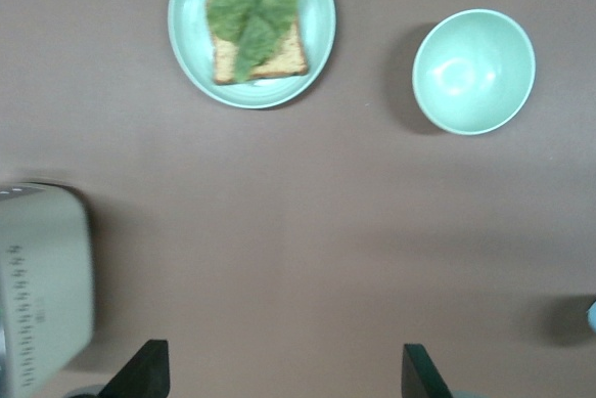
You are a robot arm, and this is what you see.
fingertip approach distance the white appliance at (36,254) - 10.9in
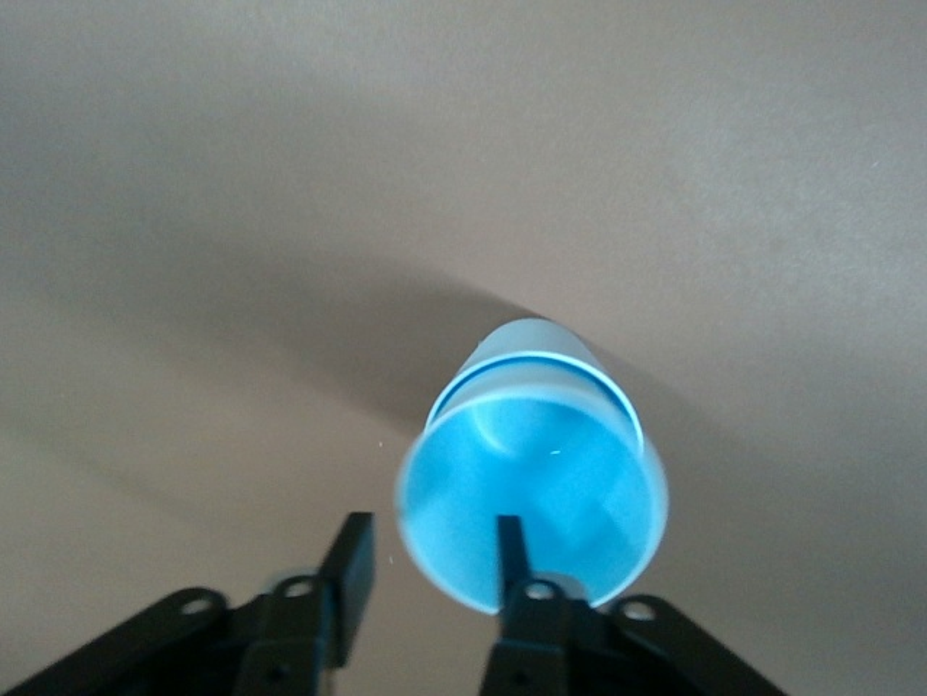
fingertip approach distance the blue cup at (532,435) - 4.4in
